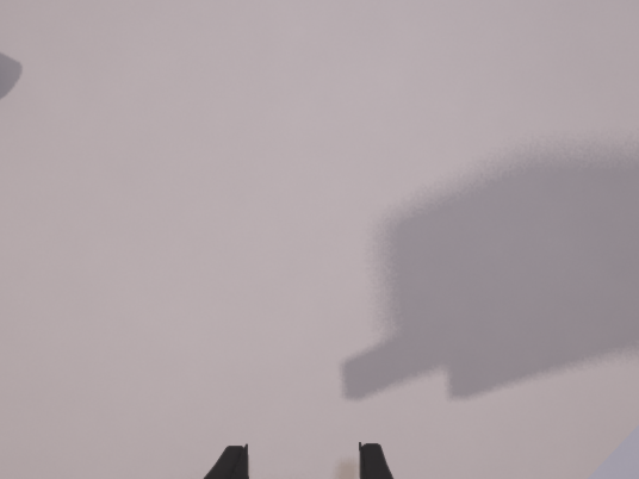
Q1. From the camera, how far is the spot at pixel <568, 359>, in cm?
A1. 17.6 centimetres.

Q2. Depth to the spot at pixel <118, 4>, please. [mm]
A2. 173 millimetres.

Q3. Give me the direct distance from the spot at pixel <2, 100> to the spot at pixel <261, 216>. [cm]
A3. 8.7 centimetres.

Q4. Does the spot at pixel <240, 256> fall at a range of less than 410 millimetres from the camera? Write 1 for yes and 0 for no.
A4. 1

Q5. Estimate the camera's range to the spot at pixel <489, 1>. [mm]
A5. 167 millimetres.

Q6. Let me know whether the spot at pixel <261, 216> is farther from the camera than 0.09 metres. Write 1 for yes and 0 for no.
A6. 1

